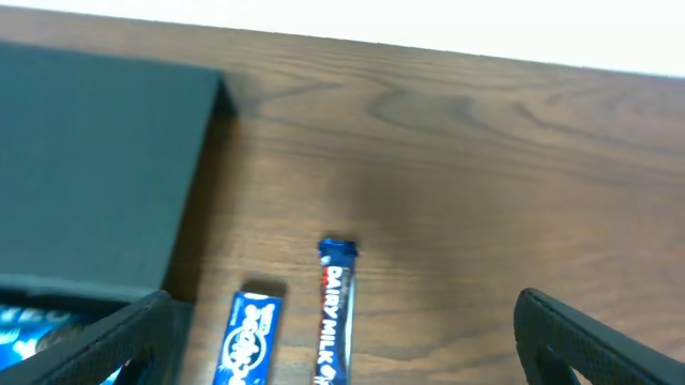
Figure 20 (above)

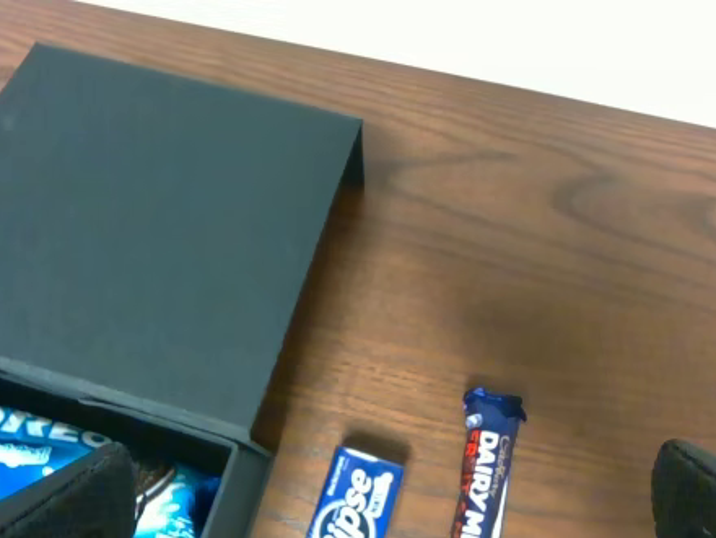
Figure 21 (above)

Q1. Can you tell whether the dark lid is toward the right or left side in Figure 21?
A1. left

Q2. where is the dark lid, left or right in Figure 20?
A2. left

